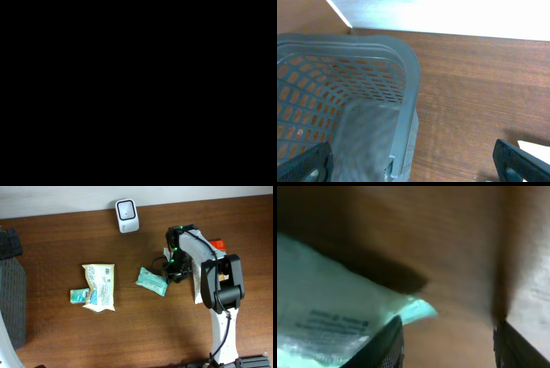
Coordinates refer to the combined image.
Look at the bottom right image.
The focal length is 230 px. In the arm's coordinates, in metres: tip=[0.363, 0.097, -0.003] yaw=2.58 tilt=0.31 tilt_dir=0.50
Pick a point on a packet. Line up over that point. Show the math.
Packet: pixel (286, 314)
Going straight down, the gripper lands at: (451, 316)
Gap right in the picture: about -0.053 m
Gap up in the picture: about 0.020 m
Picture right, in the arm's axes = (cos(yaw), sin(yaw)) = (cos(2.58), sin(2.58)) = (-0.846, 0.533)
Picture up, in the arm's axes = (-sin(yaw), cos(yaw)) = (-0.533, -0.846)
Move = gap right * picture right + gap up * picture up = -0.053 * (-0.846, 0.533) + 0.020 * (-0.533, -0.846) = (0.034, -0.045) m
New position = tip + move = (0.363, 0.097) + (0.034, -0.045) = (0.397, 0.052) m
Distance to move = sqrt(0.034^2 + (-0.045)^2) = 0.056 m
Lined up before moving (within 0.02 m)? 0.056 >= 0.02, so no
